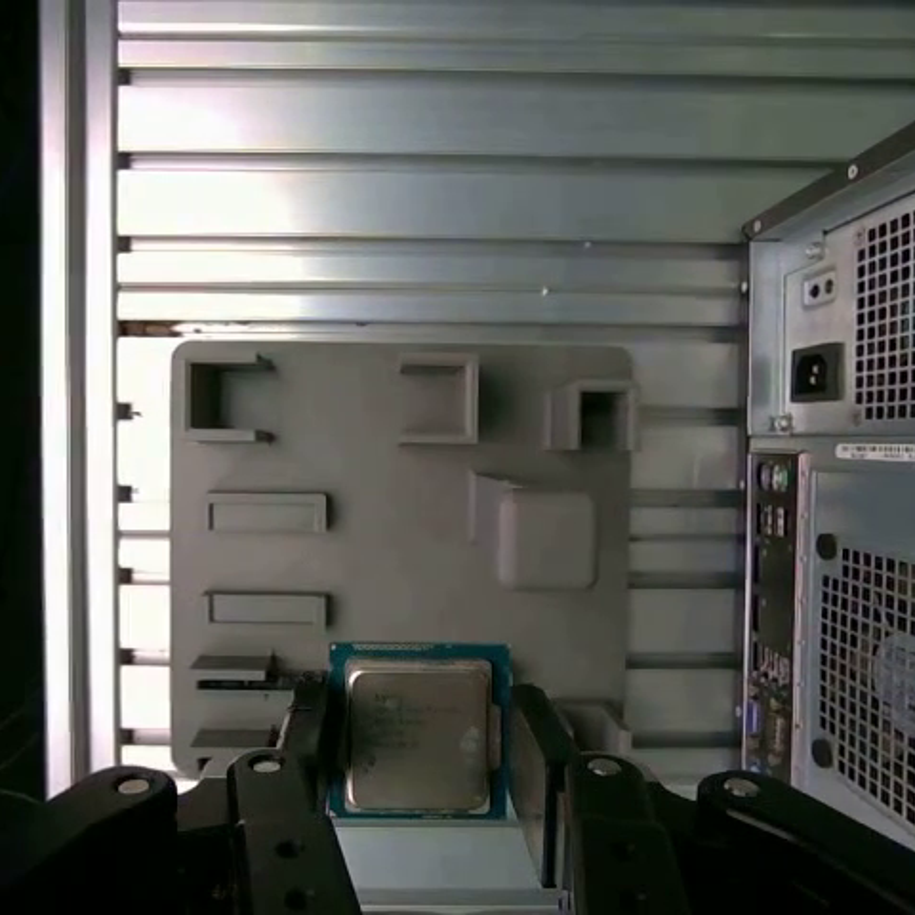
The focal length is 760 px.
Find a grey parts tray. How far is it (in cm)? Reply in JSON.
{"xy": [372, 490], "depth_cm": 35.7}
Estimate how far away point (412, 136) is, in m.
0.358
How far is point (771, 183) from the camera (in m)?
0.357
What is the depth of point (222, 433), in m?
0.318
